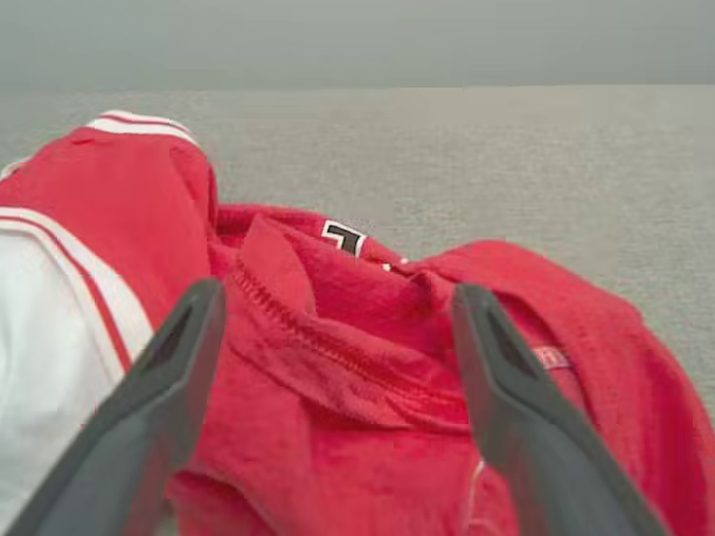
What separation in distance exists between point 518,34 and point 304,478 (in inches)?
21.81

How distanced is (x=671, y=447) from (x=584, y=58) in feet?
1.713

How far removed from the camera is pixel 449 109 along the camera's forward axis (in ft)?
1.303

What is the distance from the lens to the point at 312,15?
1.931ft

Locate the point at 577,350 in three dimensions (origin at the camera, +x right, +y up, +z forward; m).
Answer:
(0.066, -0.025, 0.180)

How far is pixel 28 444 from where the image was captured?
173 millimetres

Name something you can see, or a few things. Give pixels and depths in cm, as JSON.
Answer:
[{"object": "garment", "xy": [344, 375], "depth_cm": 17.4}]

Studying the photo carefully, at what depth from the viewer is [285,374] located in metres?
0.170

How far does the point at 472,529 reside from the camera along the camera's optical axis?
0.161 meters

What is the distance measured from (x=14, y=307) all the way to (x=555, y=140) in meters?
0.310

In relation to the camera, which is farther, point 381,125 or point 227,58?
point 227,58

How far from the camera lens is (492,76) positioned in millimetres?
624

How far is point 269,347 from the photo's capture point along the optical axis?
0.172 m

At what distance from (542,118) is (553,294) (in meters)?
0.227

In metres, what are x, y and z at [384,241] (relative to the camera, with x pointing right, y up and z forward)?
(0.014, 0.014, 0.291)

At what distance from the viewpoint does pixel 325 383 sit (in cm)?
17.2

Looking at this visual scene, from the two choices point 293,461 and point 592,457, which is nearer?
point 592,457

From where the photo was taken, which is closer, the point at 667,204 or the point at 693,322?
the point at 693,322
